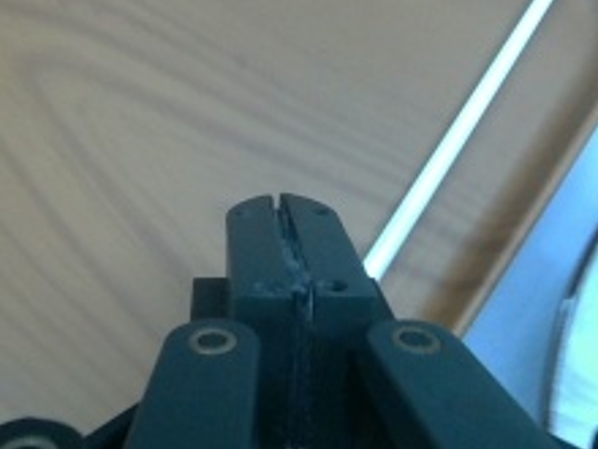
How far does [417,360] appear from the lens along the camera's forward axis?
0.07m

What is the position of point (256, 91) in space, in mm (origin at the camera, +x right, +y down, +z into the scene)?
(-12, -37, 162)

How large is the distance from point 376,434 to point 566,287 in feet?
0.32

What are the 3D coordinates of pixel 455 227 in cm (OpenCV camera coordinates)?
(3.8, 0.1, 15.3)

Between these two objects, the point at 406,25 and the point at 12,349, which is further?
the point at 406,25

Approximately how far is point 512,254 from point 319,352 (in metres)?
0.08

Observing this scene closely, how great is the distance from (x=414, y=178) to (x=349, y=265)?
77 mm

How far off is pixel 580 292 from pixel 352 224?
53mm

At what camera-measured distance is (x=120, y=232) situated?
0.15 m

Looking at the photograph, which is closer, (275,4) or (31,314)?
(31,314)

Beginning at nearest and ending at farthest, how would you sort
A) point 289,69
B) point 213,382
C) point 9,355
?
point 213,382 → point 9,355 → point 289,69

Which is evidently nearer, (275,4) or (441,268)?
(441,268)

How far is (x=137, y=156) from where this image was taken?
0.515ft

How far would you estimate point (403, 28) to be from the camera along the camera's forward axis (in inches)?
6.61

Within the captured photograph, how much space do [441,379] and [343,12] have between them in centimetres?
12.9

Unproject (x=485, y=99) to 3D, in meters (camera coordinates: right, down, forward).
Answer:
(0.048, -0.033, 0.160)

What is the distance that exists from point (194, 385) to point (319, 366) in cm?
2.1

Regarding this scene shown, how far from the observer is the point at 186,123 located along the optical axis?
160 millimetres

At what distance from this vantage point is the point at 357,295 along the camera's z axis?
78mm

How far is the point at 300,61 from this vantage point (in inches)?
6.49

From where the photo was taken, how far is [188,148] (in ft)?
0.52

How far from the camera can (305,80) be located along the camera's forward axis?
0.536 ft

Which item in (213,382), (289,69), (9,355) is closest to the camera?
(213,382)
